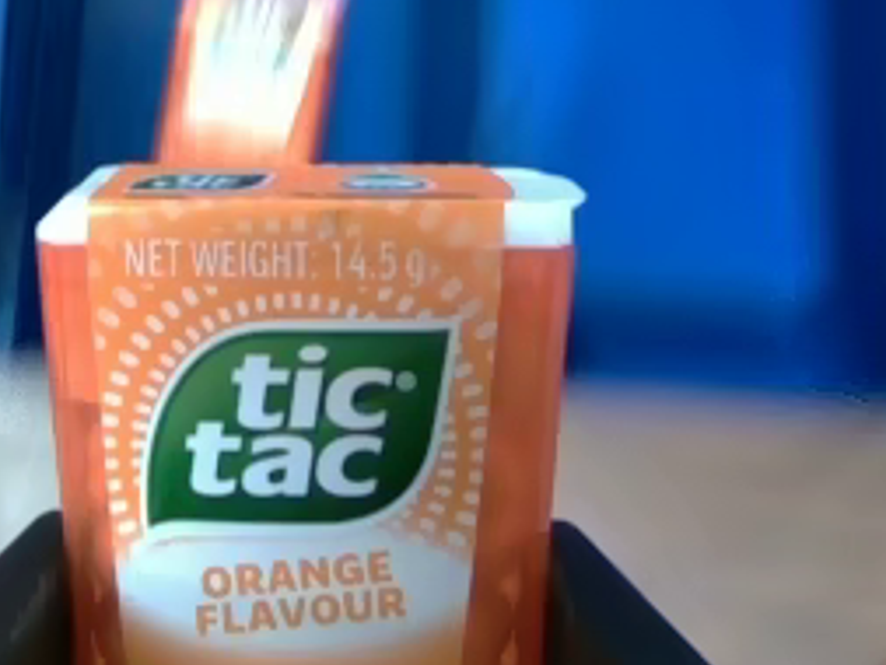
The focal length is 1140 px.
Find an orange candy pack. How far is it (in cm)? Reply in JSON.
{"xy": [302, 313], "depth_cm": 7.3}
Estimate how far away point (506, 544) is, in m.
0.077
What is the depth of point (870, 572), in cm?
26.0
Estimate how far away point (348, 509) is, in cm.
7.5
